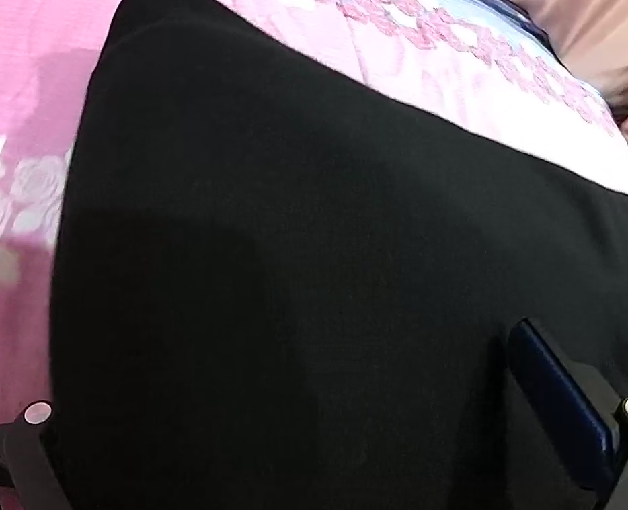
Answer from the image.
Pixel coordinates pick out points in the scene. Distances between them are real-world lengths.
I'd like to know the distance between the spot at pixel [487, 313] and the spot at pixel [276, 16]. 223 mm
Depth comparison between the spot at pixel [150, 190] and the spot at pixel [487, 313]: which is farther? The spot at pixel [487, 313]
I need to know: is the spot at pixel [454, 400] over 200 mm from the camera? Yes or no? No
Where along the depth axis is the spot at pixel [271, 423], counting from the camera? 89 mm
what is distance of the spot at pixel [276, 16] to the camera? 236 mm
